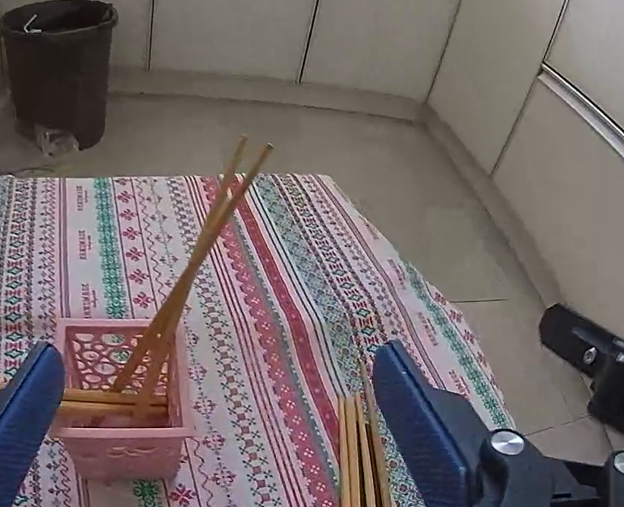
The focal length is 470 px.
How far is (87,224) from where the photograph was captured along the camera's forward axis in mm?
431

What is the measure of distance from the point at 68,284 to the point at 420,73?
1175mm

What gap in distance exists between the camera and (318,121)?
4.116ft

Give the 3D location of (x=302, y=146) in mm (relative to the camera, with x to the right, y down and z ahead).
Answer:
(-19, -268, 1159)

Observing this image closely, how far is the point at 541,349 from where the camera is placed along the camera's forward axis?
2.833ft

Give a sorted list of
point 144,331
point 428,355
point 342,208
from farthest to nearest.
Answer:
point 342,208 > point 428,355 > point 144,331

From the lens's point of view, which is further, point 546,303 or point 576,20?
point 546,303

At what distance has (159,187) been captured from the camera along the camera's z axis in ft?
1.628

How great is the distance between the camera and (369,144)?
4.106ft

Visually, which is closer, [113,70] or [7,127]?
[7,127]

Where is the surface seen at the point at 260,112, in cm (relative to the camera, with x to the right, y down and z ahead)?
(-13.2, -37.7, 121.5)

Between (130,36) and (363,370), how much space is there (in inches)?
39.17

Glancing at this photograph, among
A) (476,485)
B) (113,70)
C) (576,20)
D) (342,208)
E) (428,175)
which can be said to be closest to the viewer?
(476,485)

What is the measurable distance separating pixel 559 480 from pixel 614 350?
0.104 meters

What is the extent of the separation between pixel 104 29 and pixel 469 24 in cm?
91.5

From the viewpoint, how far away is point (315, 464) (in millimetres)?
332

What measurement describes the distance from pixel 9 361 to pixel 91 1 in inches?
35.31

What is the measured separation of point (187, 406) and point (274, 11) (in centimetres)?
105.7

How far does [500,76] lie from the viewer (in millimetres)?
1017

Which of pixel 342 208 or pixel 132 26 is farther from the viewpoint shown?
pixel 132 26

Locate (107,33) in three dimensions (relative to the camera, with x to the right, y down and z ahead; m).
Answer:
(-0.393, -0.441, 0.792)

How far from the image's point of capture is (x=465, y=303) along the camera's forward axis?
0.898 metres

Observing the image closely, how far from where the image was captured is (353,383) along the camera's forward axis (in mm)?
394
